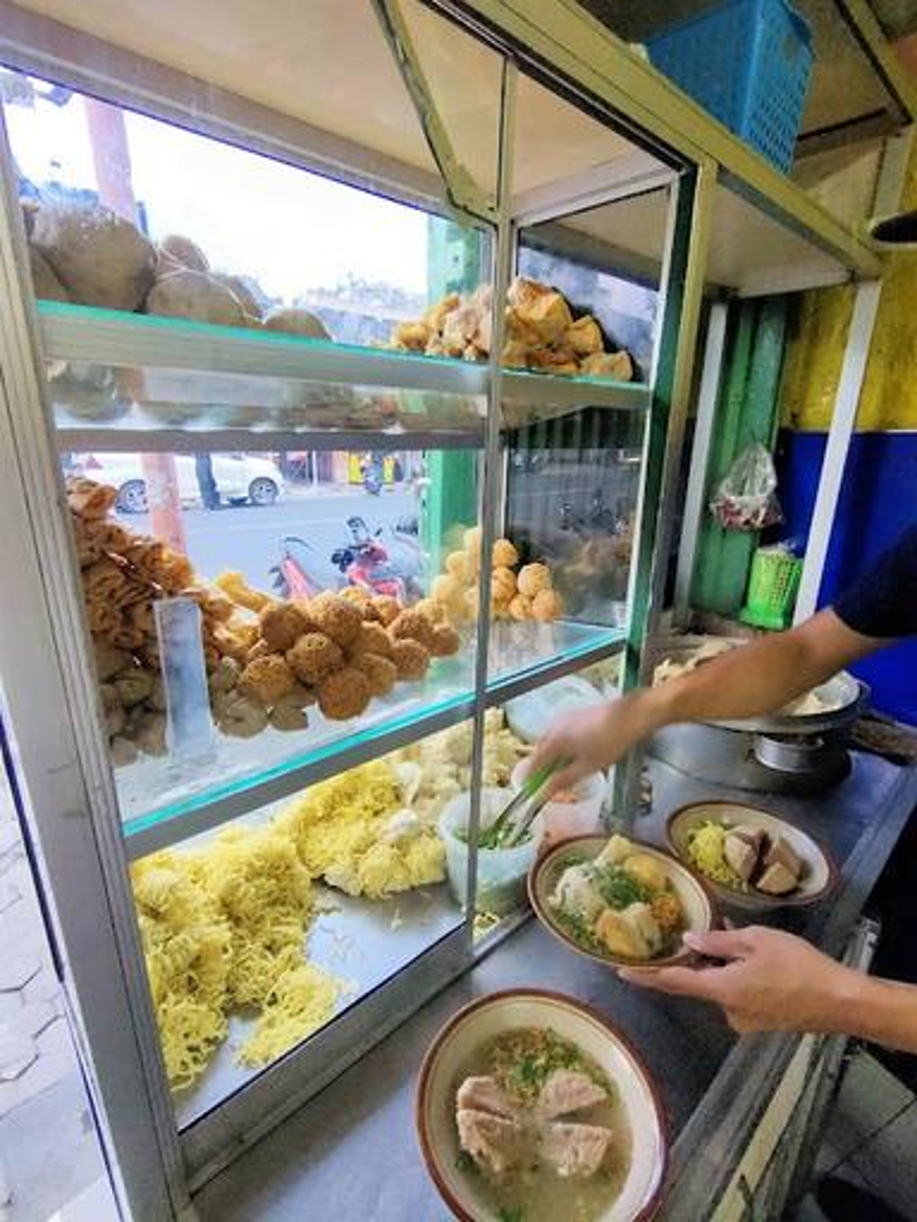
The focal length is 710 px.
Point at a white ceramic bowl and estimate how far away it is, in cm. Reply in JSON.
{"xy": [586, 853], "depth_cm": 70.0}
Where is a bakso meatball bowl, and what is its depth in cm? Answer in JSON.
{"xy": [619, 900], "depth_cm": 62.7}
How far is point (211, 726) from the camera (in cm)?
48.1
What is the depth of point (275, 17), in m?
0.48
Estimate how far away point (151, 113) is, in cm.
52.3
